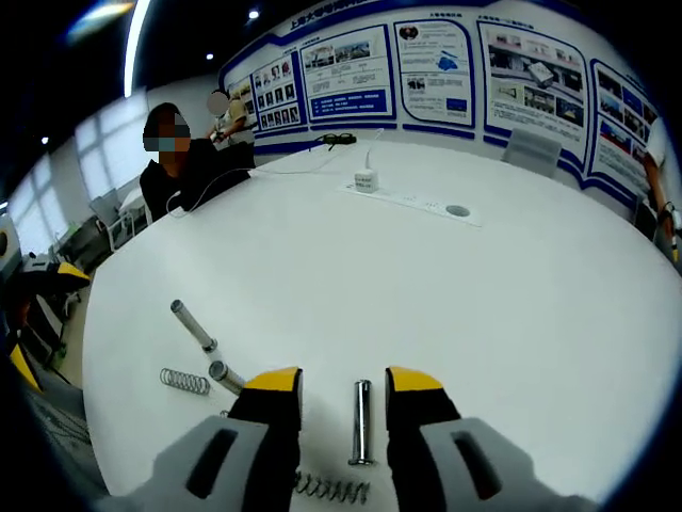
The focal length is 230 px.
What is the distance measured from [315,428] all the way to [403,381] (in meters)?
0.08

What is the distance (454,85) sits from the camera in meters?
1.24

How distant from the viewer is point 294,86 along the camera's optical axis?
2.14 metres

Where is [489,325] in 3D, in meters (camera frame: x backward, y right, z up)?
(-0.159, 0.125, -0.054)

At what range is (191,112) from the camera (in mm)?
2725

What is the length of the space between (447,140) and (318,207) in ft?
6.15

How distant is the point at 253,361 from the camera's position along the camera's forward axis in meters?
0.16

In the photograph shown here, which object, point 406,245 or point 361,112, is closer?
point 406,245

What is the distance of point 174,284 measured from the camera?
0.809 feet

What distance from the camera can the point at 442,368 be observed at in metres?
0.14

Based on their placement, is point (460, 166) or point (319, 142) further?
point (319, 142)

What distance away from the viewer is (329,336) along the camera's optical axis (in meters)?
0.17

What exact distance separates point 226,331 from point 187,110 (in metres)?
4.77

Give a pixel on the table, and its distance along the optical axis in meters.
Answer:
[256, 229], 0.334 meters

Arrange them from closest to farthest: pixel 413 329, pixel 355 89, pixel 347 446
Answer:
1. pixel 347 446
2. pixel 413 329
3. pixel 355 89

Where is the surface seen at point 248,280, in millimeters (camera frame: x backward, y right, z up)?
(-239, -109, -18)

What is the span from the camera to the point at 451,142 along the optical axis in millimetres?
1616

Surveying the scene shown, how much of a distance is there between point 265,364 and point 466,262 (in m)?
0.23
